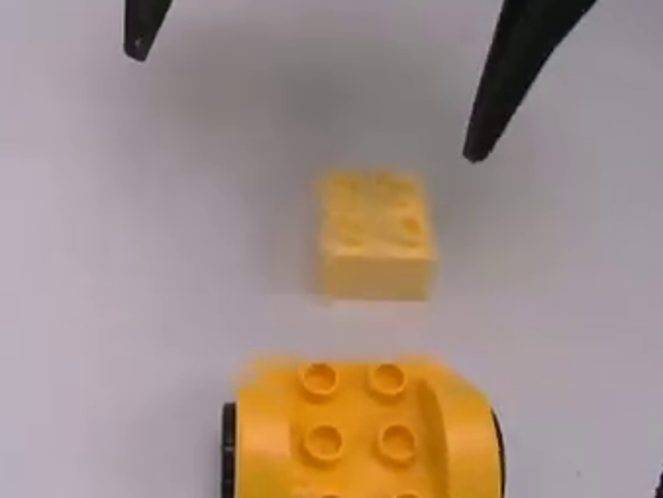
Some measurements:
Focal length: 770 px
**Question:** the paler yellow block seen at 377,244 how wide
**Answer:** 32 millimeters

